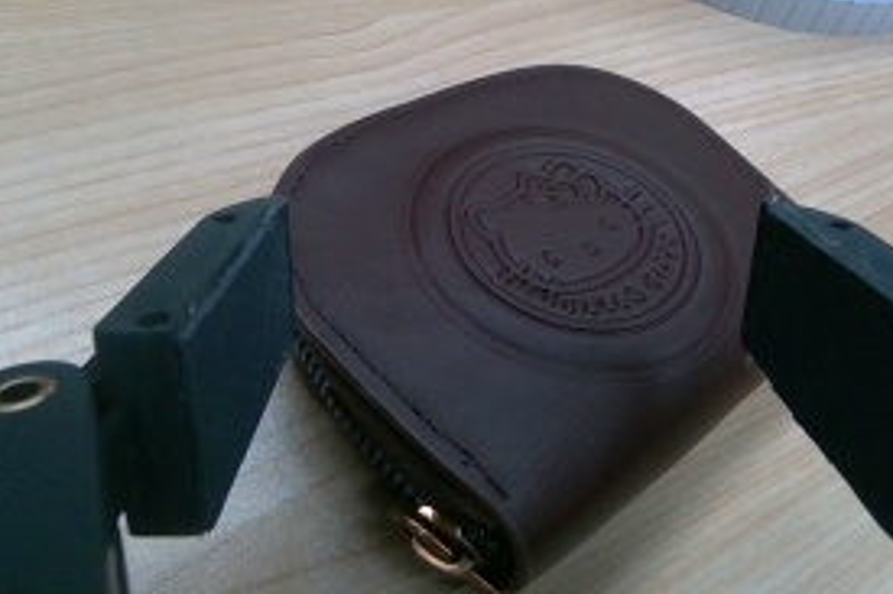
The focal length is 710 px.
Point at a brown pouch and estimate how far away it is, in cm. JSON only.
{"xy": [524, 212], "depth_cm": 13.8}
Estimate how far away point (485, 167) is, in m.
0.144
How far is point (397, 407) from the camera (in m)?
0.106
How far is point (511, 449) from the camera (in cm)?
10.4
